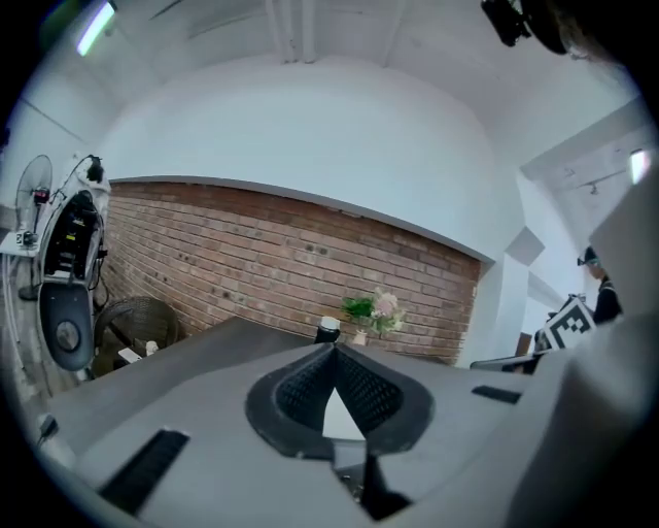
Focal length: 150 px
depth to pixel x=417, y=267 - 80 centimeters
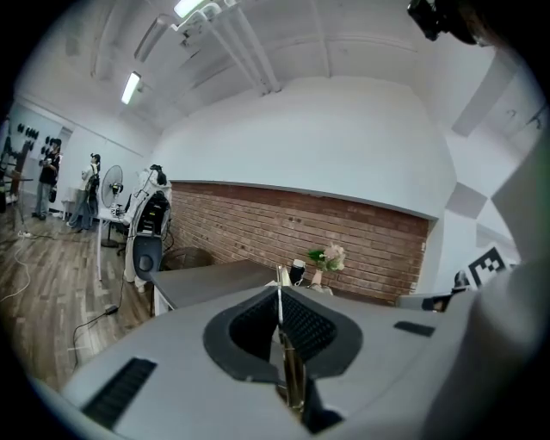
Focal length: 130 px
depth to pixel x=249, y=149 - 120 centimeters
